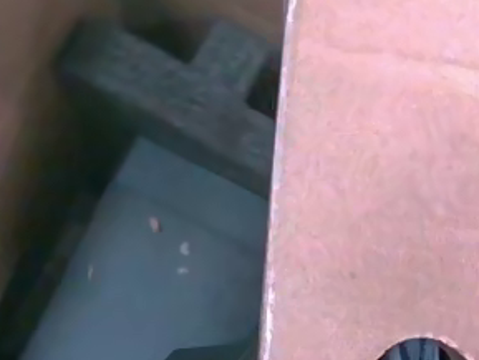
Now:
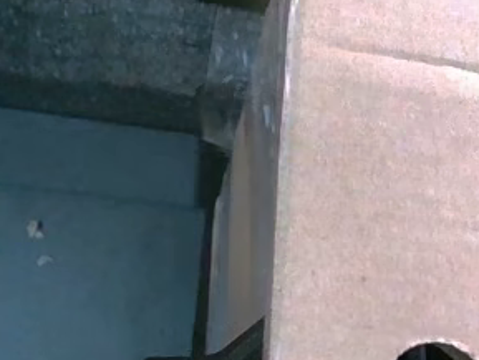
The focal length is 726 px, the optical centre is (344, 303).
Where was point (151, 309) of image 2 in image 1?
[242, 330]
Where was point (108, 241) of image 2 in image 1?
[230, 273]
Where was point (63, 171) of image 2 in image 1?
[221, 218]
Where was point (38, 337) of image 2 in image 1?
[160, 322]
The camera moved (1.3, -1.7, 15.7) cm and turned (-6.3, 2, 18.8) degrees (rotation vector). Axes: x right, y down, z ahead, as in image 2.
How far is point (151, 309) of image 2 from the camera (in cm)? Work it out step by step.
In image 1: (242, 330)
Lens distortion: small
Corrected for the turn = (242, 330) rotated by (6.3, -2, -18.8) degrees = (218, 287)
Disparity in x = 218 - 151 = 67 px
Pixels from centre = 218 - 344 = -126 px
Depth = (focal length * move right - pixels from centre * move ahead) / disparity = (726 * 1.3 - (-126) * 15.7) / 67 = (943.8 - (-1978.2)) / 67 = 2922 / 67 = 43.6 cm
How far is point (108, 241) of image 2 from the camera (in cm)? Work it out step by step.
In image 1: (230, 273)
Lens distortion: small
Corrected for the turn = (230, 273) rotated by (6.3, -2, -18.8) degrees = (187, 237)
Disparity in x = 187 - 108 = 79 px
Pixels from centre = 187 - 344 = -157 px
Depth = (focal length * move right - pixels from centre * move ahead) / disparity = (726 * 1.3 - (-157) * 15.7) / 79 = (943.8 - (-2464.9)) / 79 = 3408.7 / 79 = 43.1 cm
